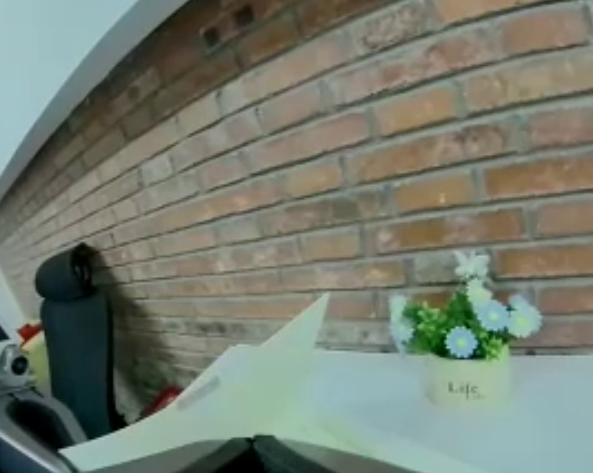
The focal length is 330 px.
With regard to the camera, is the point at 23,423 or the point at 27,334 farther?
the point at 27,334

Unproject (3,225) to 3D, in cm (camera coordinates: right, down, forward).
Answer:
(-158.4, -9.6, 144.7)

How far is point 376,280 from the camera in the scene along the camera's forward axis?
0.57 metres

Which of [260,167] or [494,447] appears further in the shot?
[260,167]

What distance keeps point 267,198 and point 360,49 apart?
0.29 meters

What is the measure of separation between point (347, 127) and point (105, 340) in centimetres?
84.8

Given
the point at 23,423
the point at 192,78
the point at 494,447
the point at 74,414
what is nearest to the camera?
the point at 23,423

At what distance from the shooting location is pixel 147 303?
0.94 metres

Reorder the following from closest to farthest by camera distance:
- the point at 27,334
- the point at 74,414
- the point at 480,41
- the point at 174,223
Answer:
the point at 480,41
the point at 174,223
the point at 74,414
the point at 27,334

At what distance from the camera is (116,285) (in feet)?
3.26

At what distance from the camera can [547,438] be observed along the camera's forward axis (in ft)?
1.07

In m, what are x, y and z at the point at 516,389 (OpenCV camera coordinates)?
(0.321, 0.210, 0.419)

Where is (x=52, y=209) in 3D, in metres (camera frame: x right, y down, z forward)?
(-0.893, -0.116, 1.058)

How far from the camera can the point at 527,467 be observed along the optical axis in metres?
0.30

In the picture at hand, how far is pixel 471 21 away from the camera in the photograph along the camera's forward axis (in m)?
0.38

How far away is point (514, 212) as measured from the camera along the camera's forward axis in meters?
0.43

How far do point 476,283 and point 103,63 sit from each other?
2.443ft

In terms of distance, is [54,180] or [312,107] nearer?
[312,107]

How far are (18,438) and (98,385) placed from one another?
2.738 ft

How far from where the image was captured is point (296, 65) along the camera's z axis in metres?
0.51

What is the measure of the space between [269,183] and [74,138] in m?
0.66

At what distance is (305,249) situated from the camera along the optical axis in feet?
2.02

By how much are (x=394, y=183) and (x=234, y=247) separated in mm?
351
